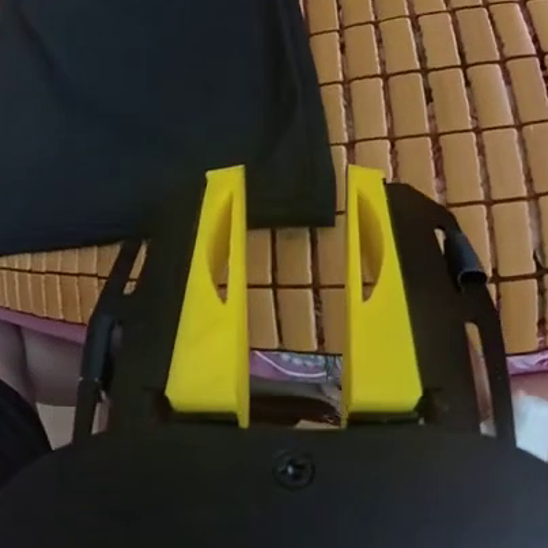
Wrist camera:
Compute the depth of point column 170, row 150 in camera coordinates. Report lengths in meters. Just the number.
0.267
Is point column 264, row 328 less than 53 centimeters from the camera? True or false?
True
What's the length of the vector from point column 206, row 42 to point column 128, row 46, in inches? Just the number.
3.5
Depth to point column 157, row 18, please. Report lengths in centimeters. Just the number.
27.6
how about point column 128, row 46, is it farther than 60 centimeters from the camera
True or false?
False
